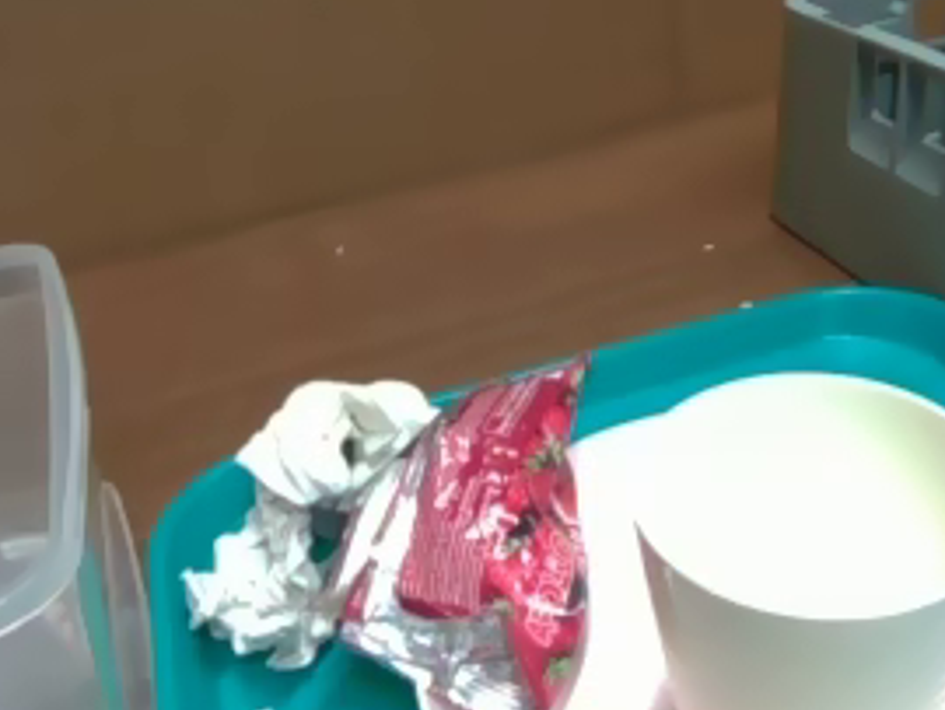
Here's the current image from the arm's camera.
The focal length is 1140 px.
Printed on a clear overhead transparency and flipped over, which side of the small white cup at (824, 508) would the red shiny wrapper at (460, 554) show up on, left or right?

right

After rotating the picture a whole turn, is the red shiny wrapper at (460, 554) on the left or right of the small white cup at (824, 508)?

left

